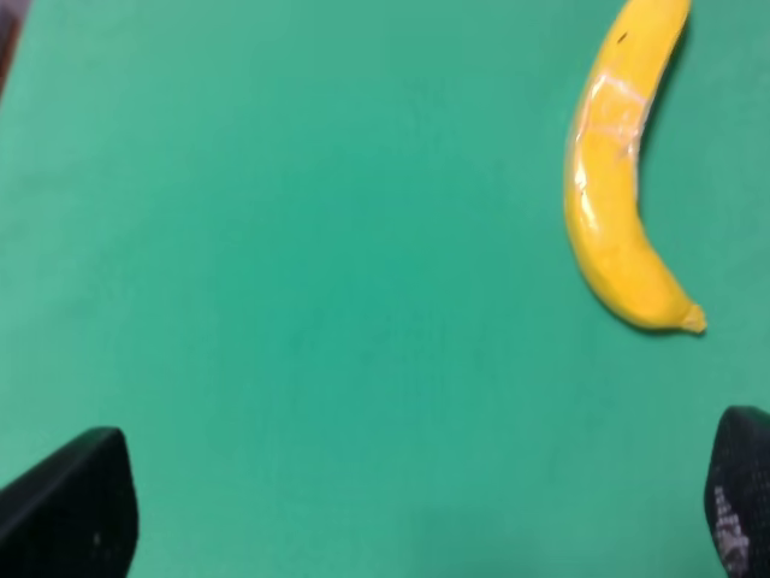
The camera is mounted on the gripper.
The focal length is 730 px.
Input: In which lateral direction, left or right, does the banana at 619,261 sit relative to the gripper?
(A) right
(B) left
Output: A
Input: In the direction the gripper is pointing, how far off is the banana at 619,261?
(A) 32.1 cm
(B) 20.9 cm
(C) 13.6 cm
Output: B
